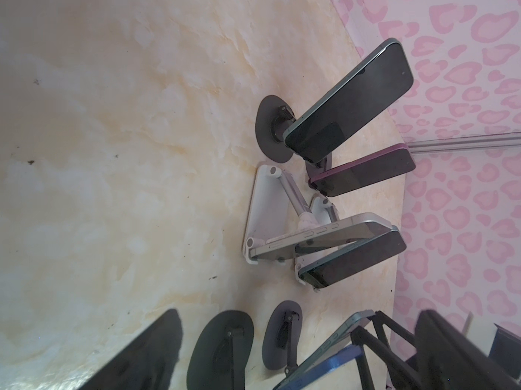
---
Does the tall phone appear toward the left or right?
Right
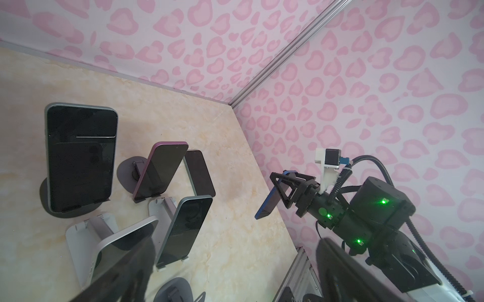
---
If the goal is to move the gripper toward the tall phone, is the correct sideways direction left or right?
Left
